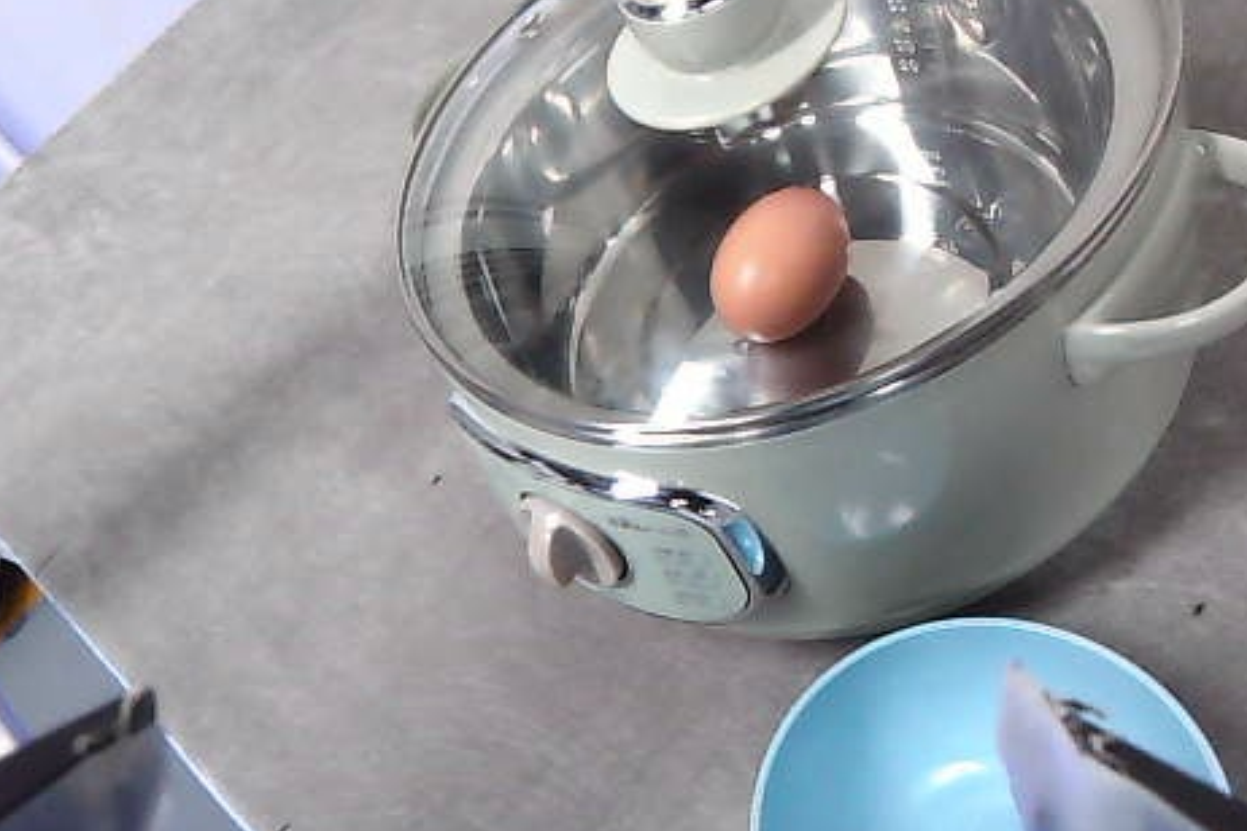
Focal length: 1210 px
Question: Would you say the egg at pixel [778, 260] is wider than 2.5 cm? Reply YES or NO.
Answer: YES

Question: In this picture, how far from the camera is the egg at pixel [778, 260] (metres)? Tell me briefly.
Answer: Measured from the camera, the egg at pixel [778, 260] is 0.404 m away.

